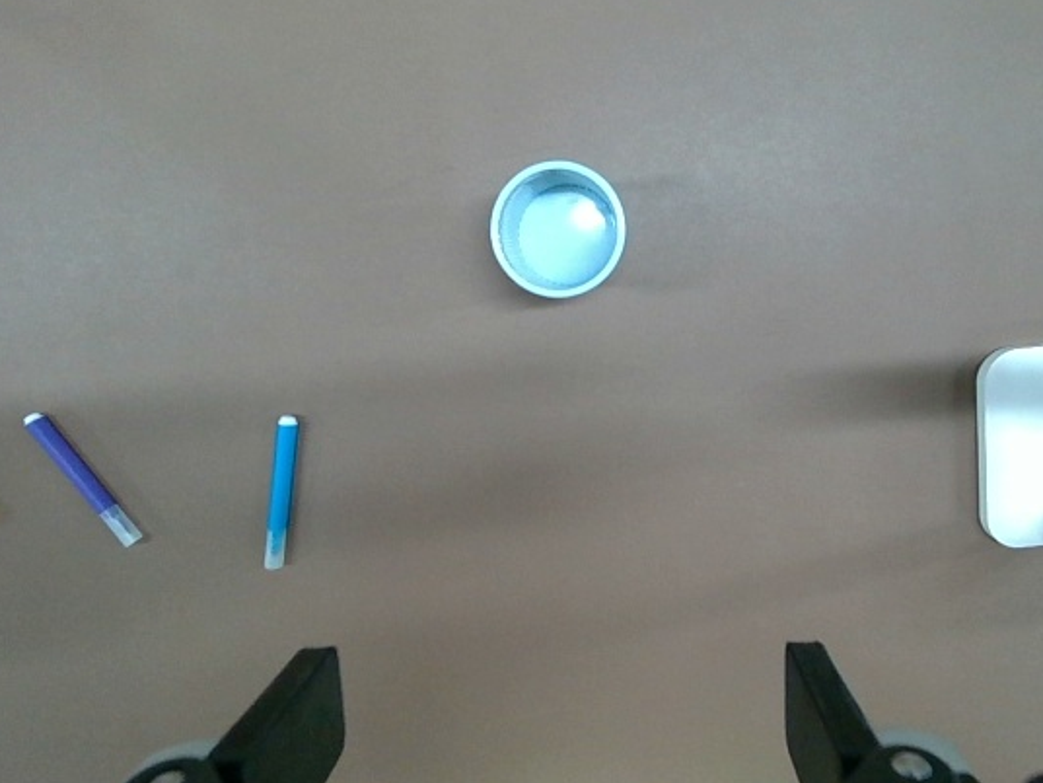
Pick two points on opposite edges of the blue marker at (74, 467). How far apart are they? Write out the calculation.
Real span ≈ 13.1 cm
Edges: (31, 415), (135, 541)
Span in pixels = sqrt((135 - 31)^2 + (541 - 415)^2) = 163 px
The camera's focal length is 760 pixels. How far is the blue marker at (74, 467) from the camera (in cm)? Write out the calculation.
Distance from the camera = focal length * real span / span in pixels = 760 * 13.1 / 163 = 61.1 cm
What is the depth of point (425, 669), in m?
0.661
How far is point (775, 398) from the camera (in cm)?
61.8
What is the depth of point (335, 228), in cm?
59.6
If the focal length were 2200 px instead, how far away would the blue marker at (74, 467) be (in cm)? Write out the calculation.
Distance from the camera = focal length * real span / span in pixels = 2200 * 13.1 / 163 = 176.8 cm
